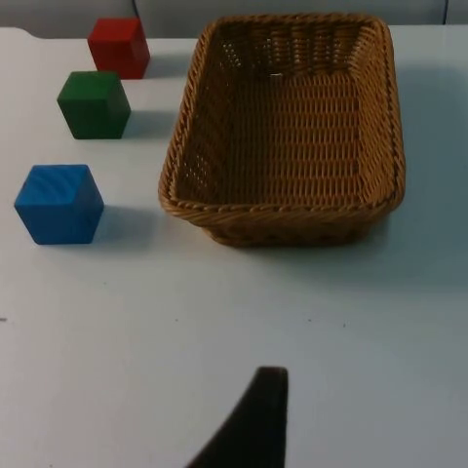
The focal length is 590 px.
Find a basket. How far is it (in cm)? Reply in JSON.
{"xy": [288, 128], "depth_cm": 62.0}
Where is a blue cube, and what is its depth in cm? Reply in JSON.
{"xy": [58, 204], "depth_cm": 49.4}
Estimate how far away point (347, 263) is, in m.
0.505
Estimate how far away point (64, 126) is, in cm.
64.7
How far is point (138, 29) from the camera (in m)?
0.690
